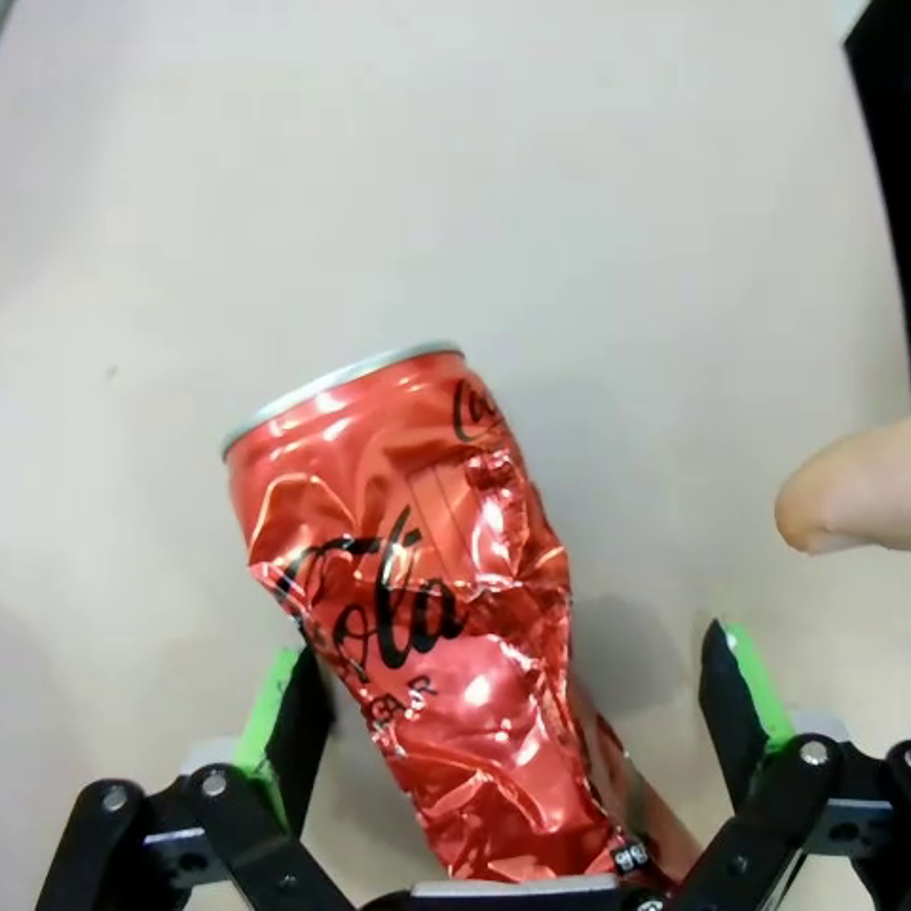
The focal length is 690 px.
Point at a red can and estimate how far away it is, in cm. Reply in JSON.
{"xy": [388, 503], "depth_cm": 10.5}
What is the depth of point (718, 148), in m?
0.17
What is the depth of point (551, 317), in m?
0.16
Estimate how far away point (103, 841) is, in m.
0.08
